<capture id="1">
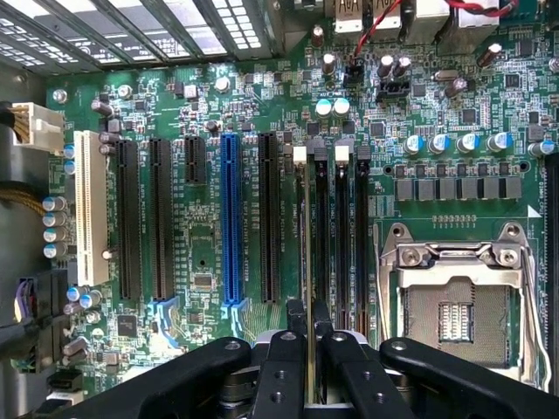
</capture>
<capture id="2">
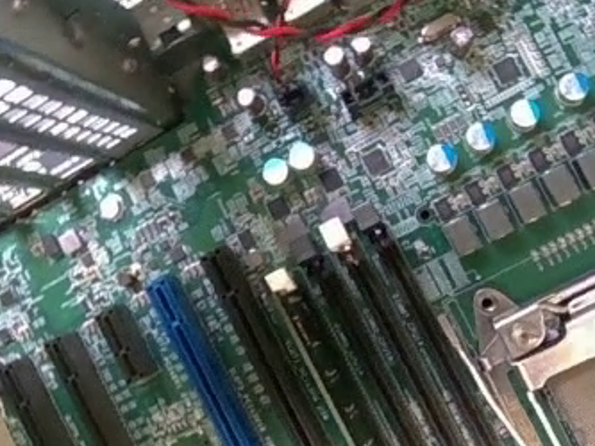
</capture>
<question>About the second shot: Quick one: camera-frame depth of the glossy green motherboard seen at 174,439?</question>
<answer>Approximately 22.8 cm.</answer>
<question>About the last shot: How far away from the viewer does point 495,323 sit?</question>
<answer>Roughly 20.5 cm.</answer>
